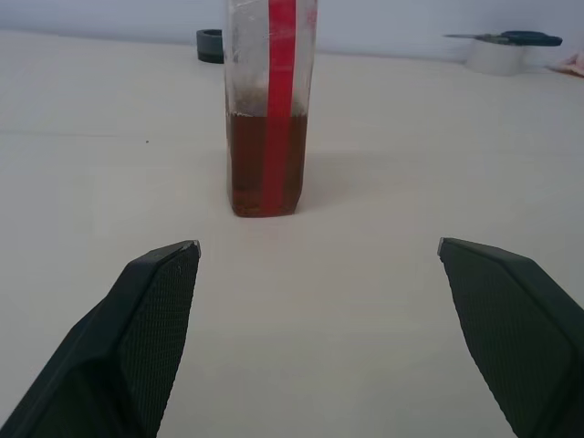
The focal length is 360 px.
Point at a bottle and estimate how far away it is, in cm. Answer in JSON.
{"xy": [268, 36], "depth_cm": 16.5}
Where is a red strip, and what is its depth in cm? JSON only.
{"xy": [276, 163], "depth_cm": 19.8}
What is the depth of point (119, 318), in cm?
6.1
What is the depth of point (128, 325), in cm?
6.1
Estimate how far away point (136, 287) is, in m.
0.068
